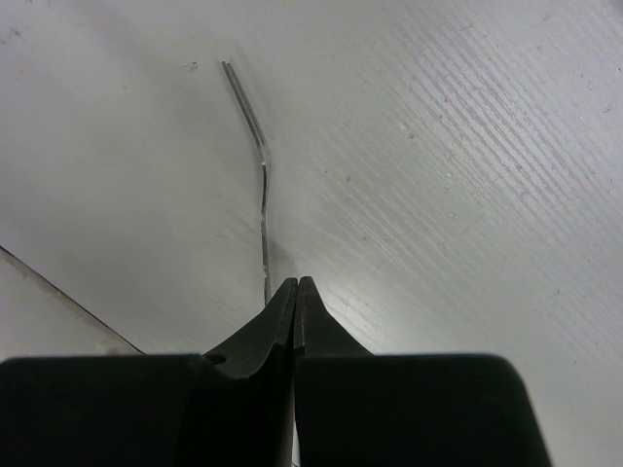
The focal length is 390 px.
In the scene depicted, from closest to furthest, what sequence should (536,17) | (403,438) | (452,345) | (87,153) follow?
(403,438) → (536,17) → (87,153) → (452,345)

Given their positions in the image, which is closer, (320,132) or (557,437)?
(320,132)

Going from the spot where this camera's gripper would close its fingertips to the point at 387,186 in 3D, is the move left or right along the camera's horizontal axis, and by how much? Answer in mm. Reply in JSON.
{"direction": "right", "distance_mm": 35}

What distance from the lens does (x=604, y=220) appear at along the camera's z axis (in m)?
0.152

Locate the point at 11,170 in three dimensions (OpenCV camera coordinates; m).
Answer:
(-0.125, -0.027, 0.157)

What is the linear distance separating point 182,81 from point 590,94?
15.0 centimetres

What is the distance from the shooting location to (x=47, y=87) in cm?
14.6

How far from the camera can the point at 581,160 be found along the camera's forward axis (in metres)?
0.145

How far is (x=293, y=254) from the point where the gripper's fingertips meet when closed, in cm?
1.8

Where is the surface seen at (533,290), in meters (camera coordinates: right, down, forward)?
(0.094, 0.023, 0.163)

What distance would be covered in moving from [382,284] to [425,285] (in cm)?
1.9

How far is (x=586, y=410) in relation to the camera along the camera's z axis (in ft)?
0.594

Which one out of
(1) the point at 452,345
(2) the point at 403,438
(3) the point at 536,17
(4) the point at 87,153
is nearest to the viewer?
(2) the point at 403,438

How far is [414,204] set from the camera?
0.154 metres

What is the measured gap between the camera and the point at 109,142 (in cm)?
15.2

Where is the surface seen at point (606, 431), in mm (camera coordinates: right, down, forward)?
(142, 95, 184)

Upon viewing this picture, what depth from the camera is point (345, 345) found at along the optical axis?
8.2cm

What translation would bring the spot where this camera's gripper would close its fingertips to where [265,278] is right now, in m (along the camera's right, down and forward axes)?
(-0.016, -0.001, 0.018)

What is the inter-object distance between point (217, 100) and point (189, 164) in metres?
0.028

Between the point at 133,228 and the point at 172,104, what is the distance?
54 millimetres

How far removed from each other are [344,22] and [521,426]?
5.45 inches

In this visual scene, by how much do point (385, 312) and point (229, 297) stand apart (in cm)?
7.0

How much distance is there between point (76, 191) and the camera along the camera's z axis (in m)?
0.158

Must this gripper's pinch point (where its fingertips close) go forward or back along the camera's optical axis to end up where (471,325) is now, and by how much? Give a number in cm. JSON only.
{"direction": "forward", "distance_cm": 2.1}

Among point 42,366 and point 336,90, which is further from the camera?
point 336,90

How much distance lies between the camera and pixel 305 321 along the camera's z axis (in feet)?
0.318
